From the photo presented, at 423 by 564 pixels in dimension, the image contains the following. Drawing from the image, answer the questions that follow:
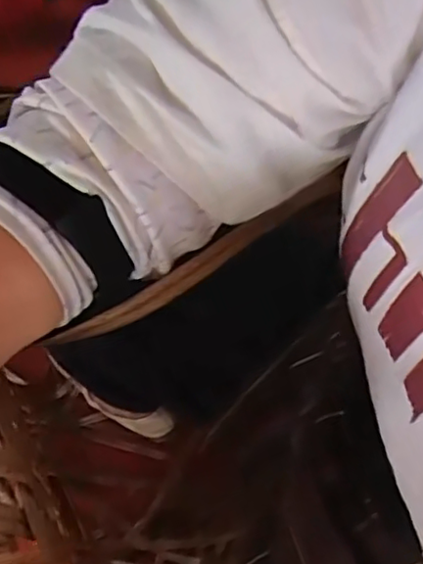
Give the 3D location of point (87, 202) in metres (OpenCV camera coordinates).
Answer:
(-0.052, -0.034, 0.260)

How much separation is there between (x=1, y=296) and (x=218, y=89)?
0.406 ft

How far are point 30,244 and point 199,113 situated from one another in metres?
0.091

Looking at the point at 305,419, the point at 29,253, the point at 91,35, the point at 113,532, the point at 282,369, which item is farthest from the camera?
the point at 113,532

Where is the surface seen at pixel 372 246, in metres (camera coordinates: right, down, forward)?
(0.064, -0.014, 0.247)

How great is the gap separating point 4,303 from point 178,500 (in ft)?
2.109

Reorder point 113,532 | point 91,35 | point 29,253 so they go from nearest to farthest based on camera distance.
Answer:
point 29,253
point 91,35
point 113,532

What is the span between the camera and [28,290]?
0.249 m

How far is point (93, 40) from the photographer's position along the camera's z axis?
0.276 meters

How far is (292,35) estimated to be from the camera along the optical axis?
235mm

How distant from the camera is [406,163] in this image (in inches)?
9.17

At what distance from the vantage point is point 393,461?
233mm

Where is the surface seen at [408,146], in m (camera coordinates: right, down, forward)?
(0.074, -0.051, 0.233)

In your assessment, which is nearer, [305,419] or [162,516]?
[305,419]

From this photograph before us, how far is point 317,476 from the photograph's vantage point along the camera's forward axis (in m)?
0.355

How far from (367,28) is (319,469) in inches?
9.48

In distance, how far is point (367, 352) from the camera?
259 mm

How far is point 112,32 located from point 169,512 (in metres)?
0.681

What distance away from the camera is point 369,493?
0.322 m

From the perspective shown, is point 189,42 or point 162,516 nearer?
point 189,42

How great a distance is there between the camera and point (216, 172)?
0.921ft

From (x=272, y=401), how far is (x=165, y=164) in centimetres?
25.1

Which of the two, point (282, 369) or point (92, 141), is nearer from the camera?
point (92, 141)
